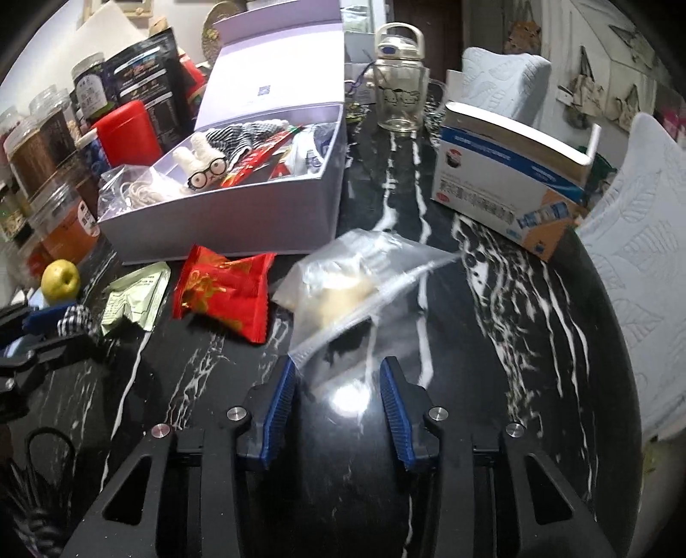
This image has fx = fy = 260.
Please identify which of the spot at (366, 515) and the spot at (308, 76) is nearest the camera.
The spot at (366, 515)

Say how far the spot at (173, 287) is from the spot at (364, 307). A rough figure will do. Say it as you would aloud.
Six inches

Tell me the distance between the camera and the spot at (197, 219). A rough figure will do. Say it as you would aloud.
Seven inches

